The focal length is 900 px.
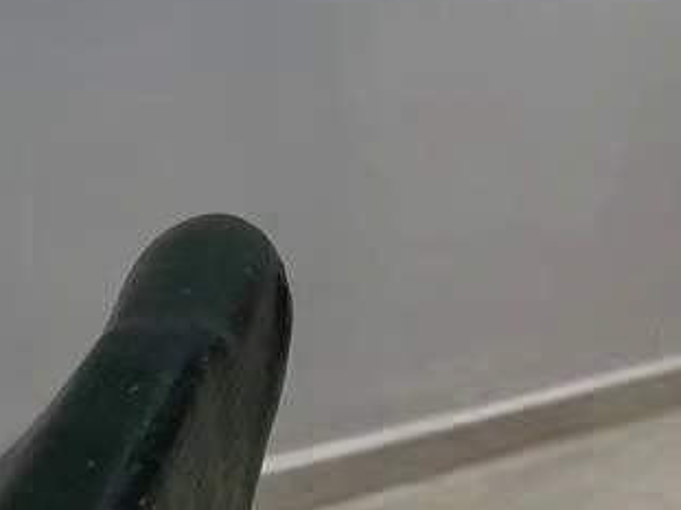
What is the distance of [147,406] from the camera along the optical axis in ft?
0.219

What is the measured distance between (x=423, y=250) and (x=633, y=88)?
9.45 inches

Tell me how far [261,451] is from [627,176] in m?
0.790

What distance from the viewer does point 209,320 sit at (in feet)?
0.255

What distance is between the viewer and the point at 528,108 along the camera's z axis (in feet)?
2.474

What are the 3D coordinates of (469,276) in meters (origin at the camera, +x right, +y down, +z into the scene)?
(0.122, 0.020, 0.829)

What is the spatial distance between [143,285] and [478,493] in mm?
906

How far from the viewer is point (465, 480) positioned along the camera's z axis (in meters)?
0.954

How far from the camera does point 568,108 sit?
76.6 centimetres

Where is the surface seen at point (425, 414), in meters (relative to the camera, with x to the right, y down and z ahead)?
(0.090, 0.166, 0.924)

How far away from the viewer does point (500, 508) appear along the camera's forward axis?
0.928 meters

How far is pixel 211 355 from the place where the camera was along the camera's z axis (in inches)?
2.87

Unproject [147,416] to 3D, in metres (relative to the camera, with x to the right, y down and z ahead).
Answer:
(-0.013, 0.012, 0.066)

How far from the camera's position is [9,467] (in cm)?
6.5

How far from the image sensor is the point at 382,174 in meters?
0.753
